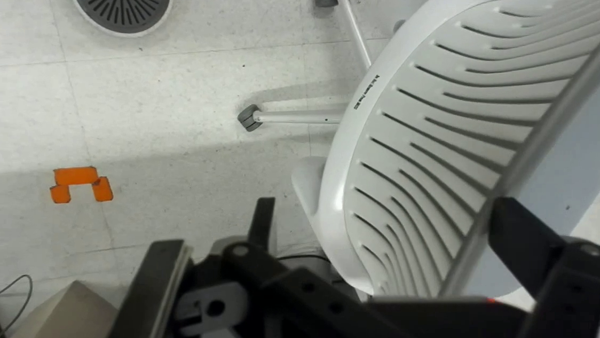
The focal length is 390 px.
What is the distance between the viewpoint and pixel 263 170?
116.3 cm

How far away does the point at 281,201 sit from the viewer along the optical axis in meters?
1.200

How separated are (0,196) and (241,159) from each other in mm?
648

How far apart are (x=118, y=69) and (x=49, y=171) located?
33.9cm

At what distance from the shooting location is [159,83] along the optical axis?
105.6 centimetres

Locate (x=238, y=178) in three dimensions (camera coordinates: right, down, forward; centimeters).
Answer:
(-18.1, 2.7, 115.9)

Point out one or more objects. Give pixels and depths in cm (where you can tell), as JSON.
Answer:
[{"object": "grey top rail", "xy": [534, 139]}, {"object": "round grey slotted disc", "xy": [124, 0], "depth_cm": 98.5}]

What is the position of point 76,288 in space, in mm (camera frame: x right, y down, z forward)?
(-650, 348, 1167)

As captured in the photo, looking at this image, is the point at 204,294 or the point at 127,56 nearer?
the point at 204,294

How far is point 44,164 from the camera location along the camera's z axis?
3.544ft

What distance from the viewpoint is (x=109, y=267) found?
1.190 metres

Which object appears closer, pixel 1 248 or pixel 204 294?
pixel 204 294

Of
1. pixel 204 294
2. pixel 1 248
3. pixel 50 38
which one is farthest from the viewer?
pixel 1 248

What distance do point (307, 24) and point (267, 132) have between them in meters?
0.314

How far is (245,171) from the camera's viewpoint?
1.157 metres

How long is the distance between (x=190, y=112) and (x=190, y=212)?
0.298m

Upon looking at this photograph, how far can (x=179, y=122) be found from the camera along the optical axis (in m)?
1.092

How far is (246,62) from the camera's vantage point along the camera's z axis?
3.506 feet
